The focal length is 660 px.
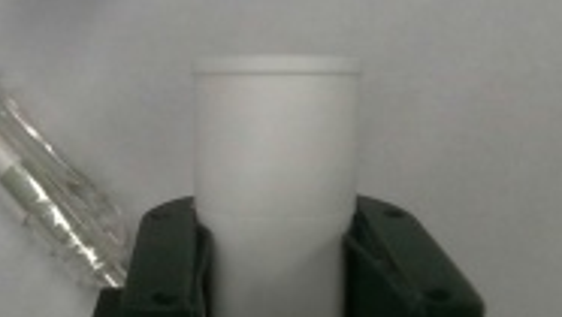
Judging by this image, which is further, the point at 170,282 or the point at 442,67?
the point at 442,67

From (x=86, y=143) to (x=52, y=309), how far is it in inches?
1.37

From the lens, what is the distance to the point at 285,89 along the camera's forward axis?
0.267ft

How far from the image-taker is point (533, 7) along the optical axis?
0.499 feet

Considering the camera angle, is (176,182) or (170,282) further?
(176,182)

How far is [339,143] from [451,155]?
0.206ft

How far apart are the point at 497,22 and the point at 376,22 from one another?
0.026 metres

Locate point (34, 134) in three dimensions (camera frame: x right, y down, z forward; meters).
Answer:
(-0.051, -0.005, 0.132)

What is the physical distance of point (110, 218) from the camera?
12.8 centimetres

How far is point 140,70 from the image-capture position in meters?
0.139

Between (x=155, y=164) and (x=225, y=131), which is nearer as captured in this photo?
(x=225, y=131)

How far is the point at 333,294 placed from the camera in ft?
0.291

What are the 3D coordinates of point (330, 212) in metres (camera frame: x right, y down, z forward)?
(0.006, 0.007, 0.086)

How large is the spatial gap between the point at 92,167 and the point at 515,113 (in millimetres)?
89

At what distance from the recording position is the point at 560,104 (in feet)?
0.484

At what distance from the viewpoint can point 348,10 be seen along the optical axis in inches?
5.80

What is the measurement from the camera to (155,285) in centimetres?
7.5

